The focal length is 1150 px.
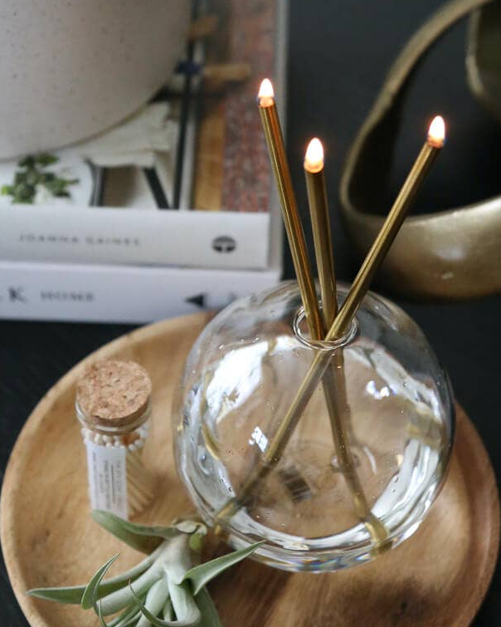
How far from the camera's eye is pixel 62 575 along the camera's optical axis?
1.51 ft

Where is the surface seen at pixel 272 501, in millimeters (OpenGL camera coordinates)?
(8, -71, -436)

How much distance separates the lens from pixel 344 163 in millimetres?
576

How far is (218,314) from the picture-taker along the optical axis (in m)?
0.47

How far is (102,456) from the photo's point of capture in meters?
0.46

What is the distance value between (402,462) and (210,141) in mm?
213

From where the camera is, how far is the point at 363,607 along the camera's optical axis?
46cm

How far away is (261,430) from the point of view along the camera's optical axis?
43 centimetres

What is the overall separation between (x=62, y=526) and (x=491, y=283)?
205 mm

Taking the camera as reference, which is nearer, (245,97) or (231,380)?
(231,380)

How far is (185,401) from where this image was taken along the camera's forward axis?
447 millimetres

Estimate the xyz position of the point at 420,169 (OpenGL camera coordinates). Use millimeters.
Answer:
(52, 44, -350)

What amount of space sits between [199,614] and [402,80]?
265mm

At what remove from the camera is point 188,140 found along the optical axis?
1.88ft

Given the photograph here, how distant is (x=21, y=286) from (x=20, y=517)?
0.13m

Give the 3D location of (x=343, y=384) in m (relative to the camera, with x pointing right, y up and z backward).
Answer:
(0.03, -0.03, -0.43)

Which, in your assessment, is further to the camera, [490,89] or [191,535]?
[490,89]

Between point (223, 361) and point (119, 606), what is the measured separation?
98mm

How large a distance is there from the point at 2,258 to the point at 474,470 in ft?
0.79

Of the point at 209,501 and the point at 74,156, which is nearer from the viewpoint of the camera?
the point at 209,501

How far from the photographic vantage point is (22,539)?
0.47m
